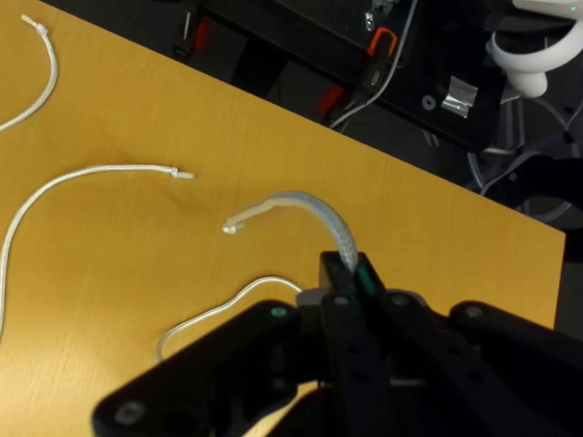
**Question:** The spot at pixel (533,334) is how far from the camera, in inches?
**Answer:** 4.5 inches

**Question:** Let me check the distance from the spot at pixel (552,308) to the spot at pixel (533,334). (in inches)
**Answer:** 23.2 inches

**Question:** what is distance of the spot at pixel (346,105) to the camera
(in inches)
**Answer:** 22.6 inches

